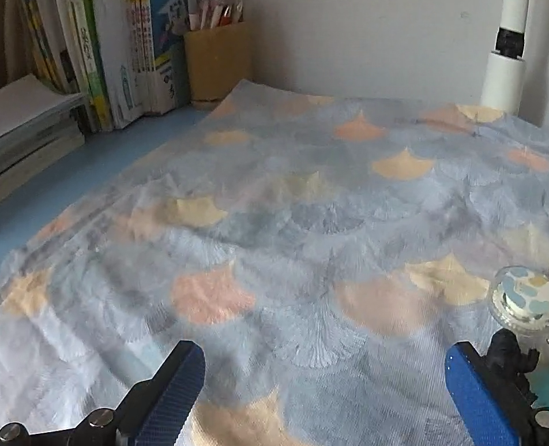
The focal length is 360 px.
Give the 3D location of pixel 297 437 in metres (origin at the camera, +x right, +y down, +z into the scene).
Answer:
(0.007, 0.086, 0.125)

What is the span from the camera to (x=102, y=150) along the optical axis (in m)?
0.40

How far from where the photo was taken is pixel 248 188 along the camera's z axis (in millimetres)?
286

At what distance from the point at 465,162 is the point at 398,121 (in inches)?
4.07

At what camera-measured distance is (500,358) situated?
12.5cm

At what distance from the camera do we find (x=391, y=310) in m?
0.18

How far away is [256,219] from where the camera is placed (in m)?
0.25

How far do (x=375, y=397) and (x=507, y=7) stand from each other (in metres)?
0.38

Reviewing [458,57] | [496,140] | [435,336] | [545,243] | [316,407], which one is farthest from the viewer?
[458,57]

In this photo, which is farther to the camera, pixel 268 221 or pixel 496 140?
pixel 496 140

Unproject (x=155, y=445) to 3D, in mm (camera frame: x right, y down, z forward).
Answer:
(-31, 53, 71)

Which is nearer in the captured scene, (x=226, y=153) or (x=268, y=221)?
(x=268, y=221)

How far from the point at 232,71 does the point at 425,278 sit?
39.9 cm

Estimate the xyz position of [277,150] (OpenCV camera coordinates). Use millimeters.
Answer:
(2, -70, 343)

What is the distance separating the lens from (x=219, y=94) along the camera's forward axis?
0.48 m

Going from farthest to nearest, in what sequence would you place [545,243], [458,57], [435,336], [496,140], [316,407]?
1. [458,57]
2. [496,140]
3. [545,243]
4. [435,336]
5. [316,407]

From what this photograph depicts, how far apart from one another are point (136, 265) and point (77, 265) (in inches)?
1.91

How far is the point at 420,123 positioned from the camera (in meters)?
0.35

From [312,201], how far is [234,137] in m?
0.16

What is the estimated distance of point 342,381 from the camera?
5.71 inches

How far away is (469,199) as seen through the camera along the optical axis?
25.2cm

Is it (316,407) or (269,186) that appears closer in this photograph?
(316,407)

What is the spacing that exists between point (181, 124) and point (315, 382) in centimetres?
38.2
